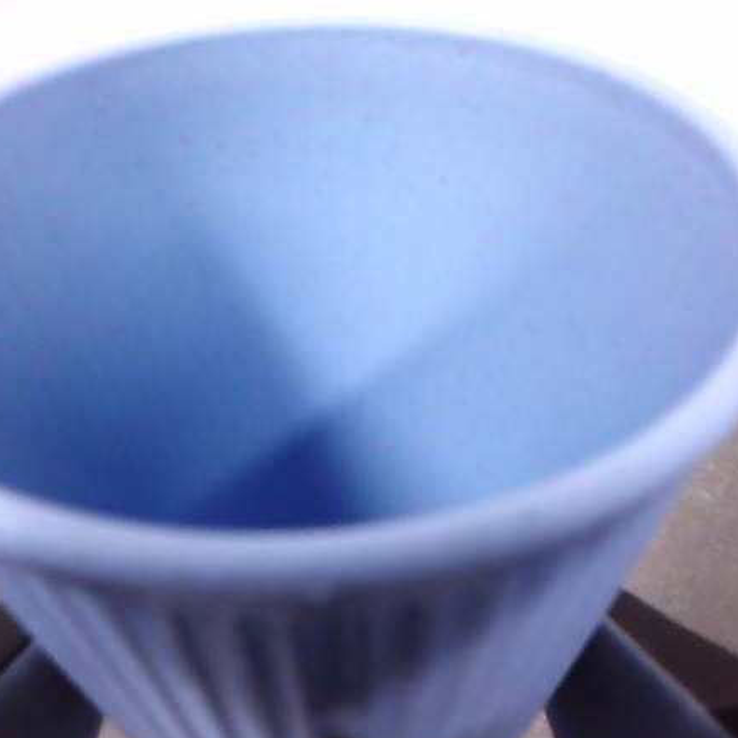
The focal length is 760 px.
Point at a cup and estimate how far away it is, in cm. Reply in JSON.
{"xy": [304, 358], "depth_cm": 12.6}
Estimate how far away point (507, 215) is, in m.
0.102
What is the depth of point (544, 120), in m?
0.094
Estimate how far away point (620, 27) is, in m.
0.668
